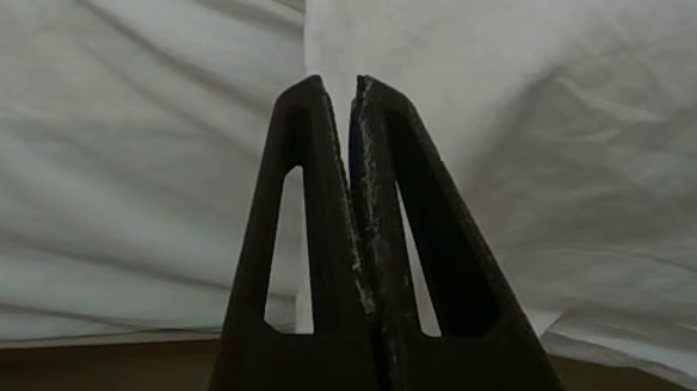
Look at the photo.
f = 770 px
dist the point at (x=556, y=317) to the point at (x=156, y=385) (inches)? Roughly 34.1 in in a straight line.
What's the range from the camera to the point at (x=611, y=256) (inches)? 12.6 in.
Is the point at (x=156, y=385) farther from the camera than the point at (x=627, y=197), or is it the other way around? That would be the point at (x=156, y=385).
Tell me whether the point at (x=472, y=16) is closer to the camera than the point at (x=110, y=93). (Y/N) Y
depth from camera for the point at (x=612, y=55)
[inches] It's roughly 9.2 in from the lens.
